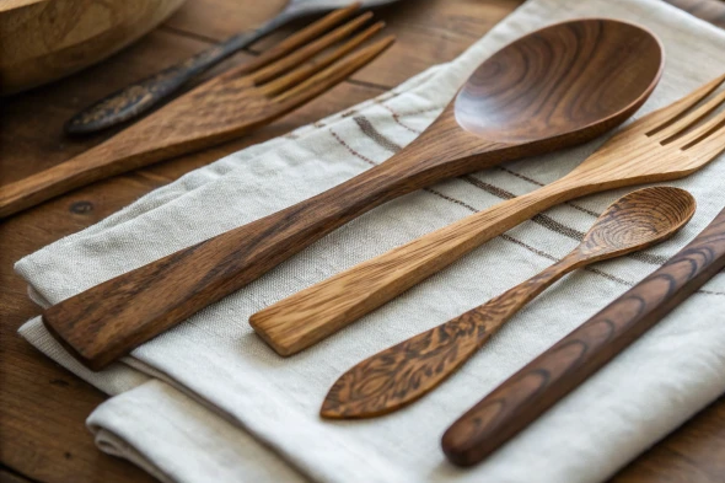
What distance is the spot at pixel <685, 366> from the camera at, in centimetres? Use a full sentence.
The spot at pixel <685, 366> has a depth from the camera of 39.6 centimetres.
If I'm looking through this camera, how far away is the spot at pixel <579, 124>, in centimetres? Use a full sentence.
The distance from the camera to the spot at pixel <579, 124> is 49.7 centimetres.
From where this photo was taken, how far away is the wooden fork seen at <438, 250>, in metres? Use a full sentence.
From the viewpoint of this photo, the wooden fork seen at <438, 250> is 0.439 metres away.
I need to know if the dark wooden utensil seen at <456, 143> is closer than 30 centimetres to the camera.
no
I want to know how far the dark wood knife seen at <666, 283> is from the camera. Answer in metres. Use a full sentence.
Relative to the camera, the dark wood knife seen at <666, 283> sits at a depth of 0.414 metres.
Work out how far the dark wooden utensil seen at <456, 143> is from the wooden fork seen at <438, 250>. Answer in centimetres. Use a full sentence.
The Euclidean distance from the dark wooden utensil seen at <456, 143> to the wooden fork seen at <438, 250> measures 5.8 centimetres.
